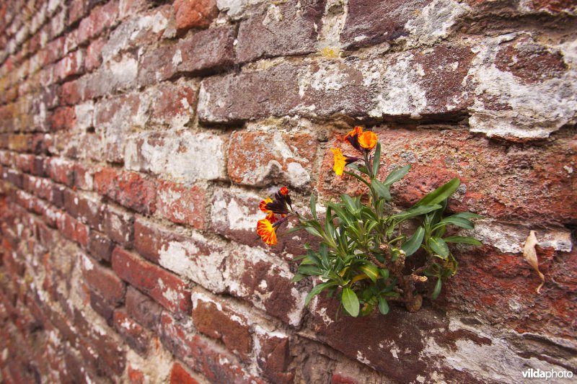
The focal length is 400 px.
### Depth to the wallflower plant, please. I need it in mm.
approx. 300 millimetres

### Let's figure out how wide the wallflower plant is. I need it in mm.
approx. 170 millimetres

### What's the depth of the dark red brick @ <153, 281> in this frame in mm?
approx. 566 millimetres

### What is the length of the flower cluster @ <272, 215> at its widest or tallest, whichever is longer in mm?
approx. 48 millimetres

### distance from the wallflower plant @ <371, 237> to the dark red brick @ <153, 281> in mm?
approx. 378 millimetres

